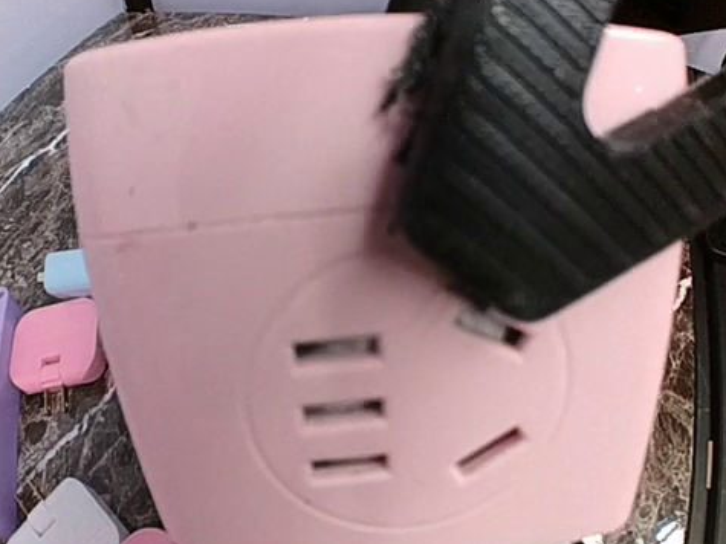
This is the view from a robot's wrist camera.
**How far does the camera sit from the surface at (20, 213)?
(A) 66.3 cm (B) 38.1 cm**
(B) 38.1 cm

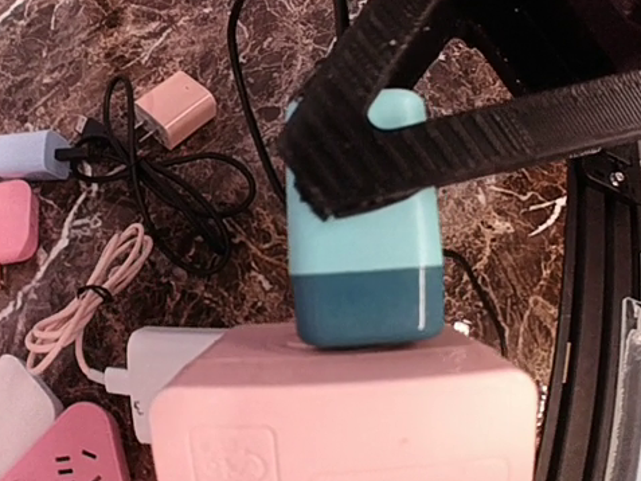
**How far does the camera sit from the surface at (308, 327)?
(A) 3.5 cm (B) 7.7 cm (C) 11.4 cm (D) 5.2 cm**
(B) 7.7 cm

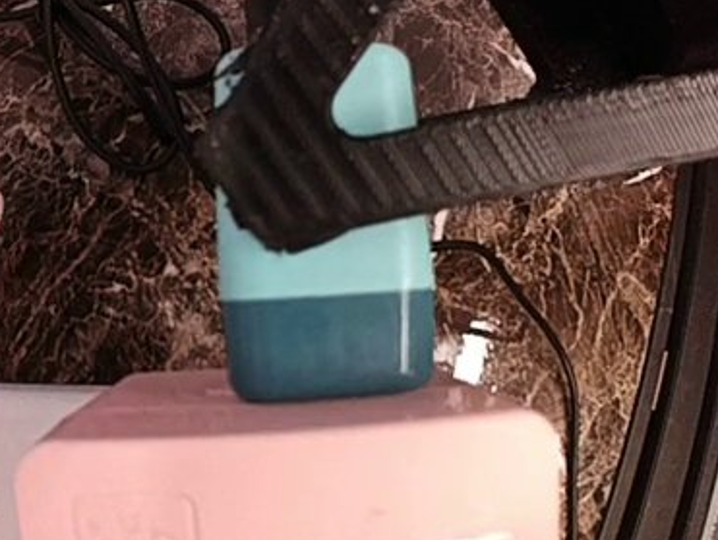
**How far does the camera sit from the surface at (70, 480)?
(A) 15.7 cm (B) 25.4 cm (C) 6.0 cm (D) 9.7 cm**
(C) 6.0 cm

